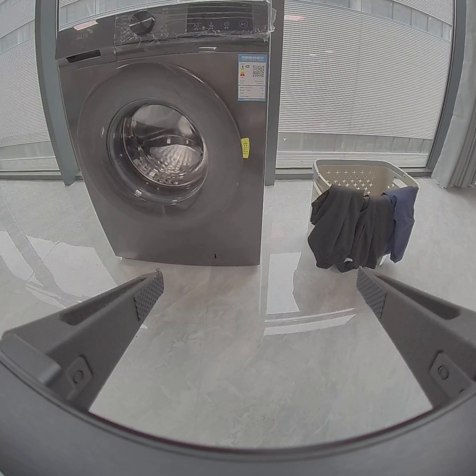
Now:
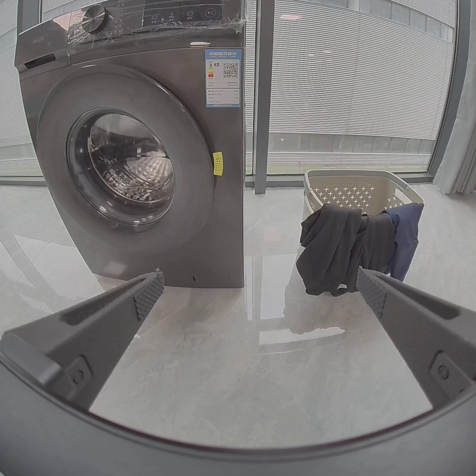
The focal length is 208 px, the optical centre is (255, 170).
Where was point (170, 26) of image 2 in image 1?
[210, 34]
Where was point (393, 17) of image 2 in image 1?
[392, 21]
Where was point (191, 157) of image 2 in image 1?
[223, 142]
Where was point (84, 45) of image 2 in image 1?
[130, 44]
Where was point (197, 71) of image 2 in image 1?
[231, 70]
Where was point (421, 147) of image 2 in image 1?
[422, 147]
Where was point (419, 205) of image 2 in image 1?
[414, 188]
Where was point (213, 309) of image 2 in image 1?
[232, 285]
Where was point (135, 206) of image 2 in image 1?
[165, 189]
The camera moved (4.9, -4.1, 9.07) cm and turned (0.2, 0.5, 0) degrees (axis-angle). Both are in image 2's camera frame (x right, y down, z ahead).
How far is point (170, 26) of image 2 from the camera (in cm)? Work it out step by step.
Match in image 1: (210, 34)
Lens distortion: too large to triangulate
Estimated depth: about 31.0 cm
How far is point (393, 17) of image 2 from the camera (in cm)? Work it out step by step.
Match in image 1: (392, 21)
Lens distortion: too large to triangulate
Estimated depth: about 97.1 cm
